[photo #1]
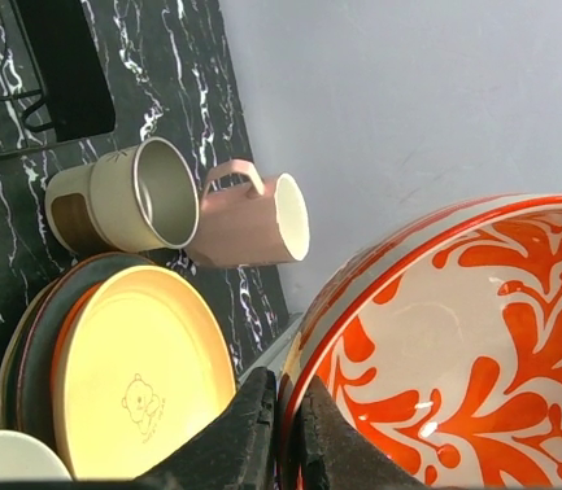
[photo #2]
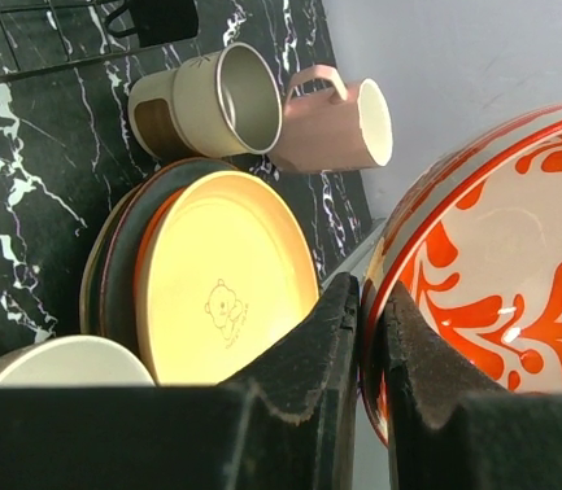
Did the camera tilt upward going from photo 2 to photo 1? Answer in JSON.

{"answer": "yes"}

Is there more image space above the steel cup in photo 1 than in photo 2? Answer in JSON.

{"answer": "yes"}

